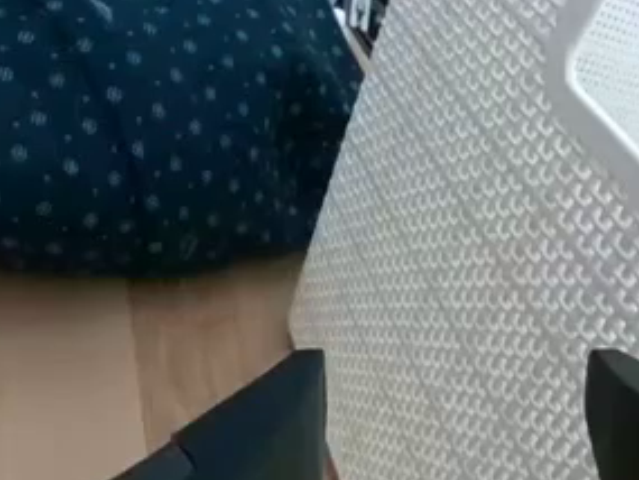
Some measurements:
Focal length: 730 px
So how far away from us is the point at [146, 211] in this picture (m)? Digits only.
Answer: 0.25
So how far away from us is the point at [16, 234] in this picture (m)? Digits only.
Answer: 0.23
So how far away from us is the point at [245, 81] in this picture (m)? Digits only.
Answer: 0.27
